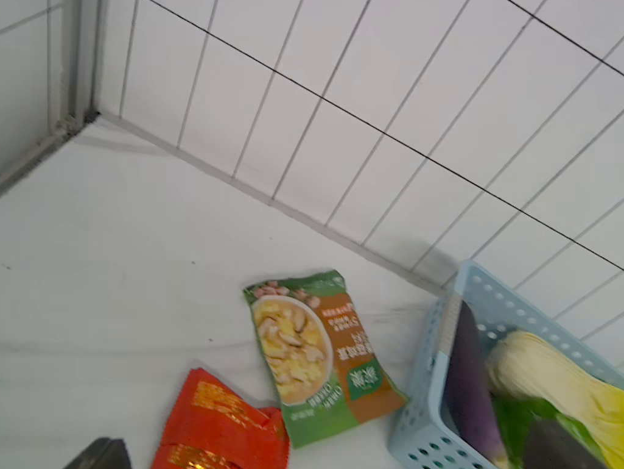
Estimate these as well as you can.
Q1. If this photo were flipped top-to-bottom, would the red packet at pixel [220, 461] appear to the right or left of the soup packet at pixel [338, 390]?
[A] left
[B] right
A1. A

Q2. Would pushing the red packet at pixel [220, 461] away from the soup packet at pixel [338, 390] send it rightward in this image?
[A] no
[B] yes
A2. A

